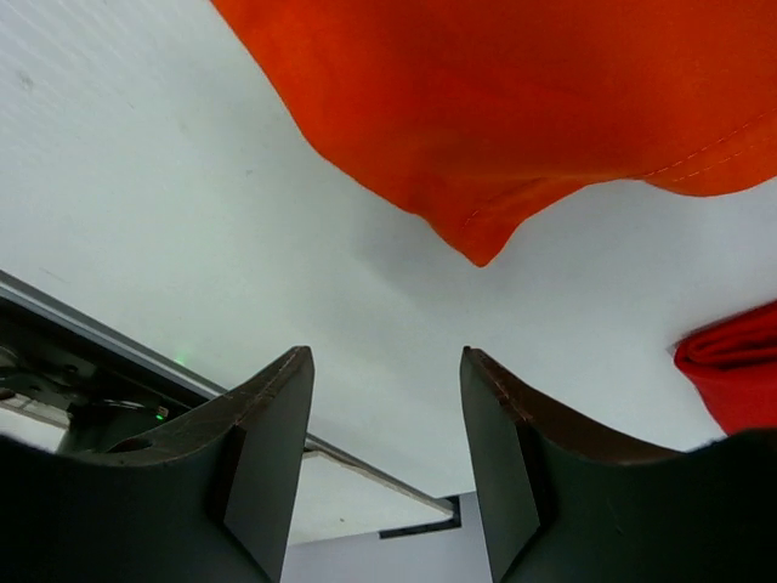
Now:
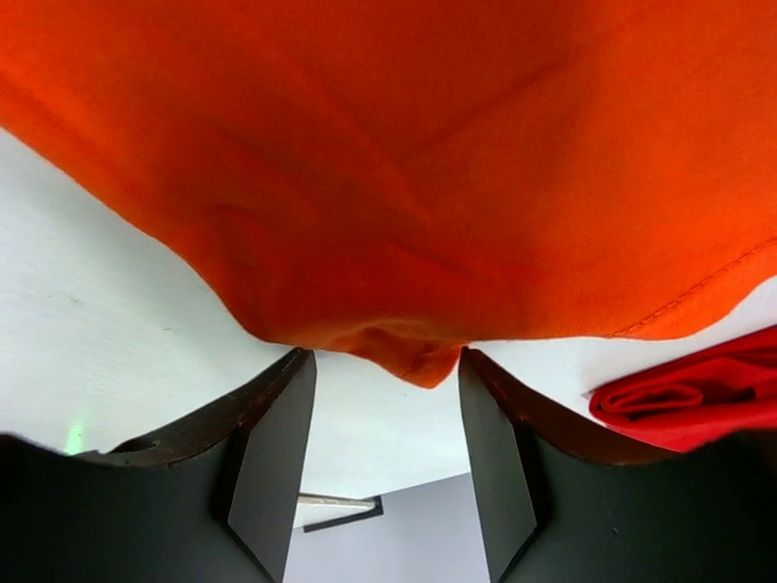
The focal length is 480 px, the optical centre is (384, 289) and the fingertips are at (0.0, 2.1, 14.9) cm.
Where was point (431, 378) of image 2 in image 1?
[482, 248]
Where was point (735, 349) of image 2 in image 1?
out of view
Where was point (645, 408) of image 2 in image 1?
[738, 357]
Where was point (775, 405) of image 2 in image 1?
out of view
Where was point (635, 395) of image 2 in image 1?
[728, 341]
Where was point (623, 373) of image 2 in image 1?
[717, 317]
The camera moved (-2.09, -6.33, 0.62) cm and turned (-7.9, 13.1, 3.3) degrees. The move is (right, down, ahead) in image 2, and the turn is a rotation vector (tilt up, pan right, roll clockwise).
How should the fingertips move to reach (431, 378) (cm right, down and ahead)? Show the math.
Match in image 1: (482, 248)
Lens distortion: small
With the camera's turn undone = (482, 248) rotated by (7.9, -13.1, -3.3) degrees = (367, 179)
Parallax in y = 179 - 378 = -199 px
Pixels from centre = 179 - 289 = -110 px
Depth = (focal length × move down - pixels from centre × move ahead) / parallax = (480 × (-6.33) - (-110) × 0.62) / (-199) = (-3038.4 - (-68.2)) / (-199) = -2970.2 / (-199) = 14.9 cm
Right of the camera = (x - centre x) × depth / focal length = (431 - 384) × 14.9 / 480 = 1.5 cm
Down from the camera = (y - centre y) × depth / focal length = (378 - 289) × 14.9 / 480 = 2.8 cm
From the fingertips = (right, down, depth) - fingertips = (1.5, 2.8, 14.9) - (0.0, 2.1, 14.9) = (1.5, 0.7, 0.0) cm
Between the fingers? yes
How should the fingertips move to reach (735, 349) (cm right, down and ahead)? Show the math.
Match in image 1: out of view, so can't triangulate
Depth by eye ≈ 20.1 cm
Right of the camera ≈ 14.9 cm
Down from the camera ≈ 2.5 cm
From the fingertips = (right, down, depth) - fingertips = (14.9, 2.5, 20.1) - (0.0, 2.1, 14.9) = (14.9, 0.4, 5.2) cm
Between the fingers? no
